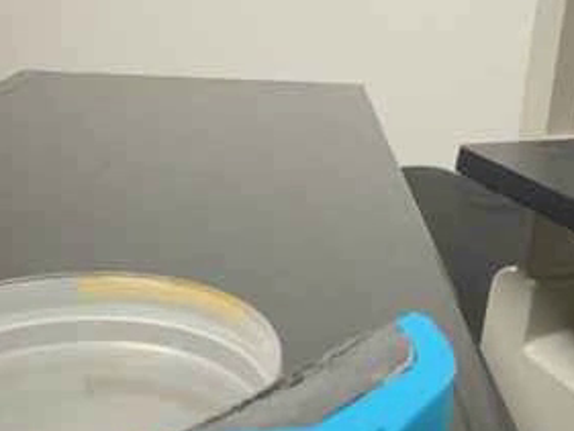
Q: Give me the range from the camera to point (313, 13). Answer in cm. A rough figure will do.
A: Around 101 cm
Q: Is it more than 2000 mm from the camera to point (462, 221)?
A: No
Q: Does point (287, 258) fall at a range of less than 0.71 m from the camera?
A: Yes
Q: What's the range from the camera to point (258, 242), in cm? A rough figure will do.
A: Around 33 cm
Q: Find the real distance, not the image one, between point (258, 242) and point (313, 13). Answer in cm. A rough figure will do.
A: Around 73 cm
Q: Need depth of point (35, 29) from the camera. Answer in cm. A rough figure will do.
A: Around 101 cm
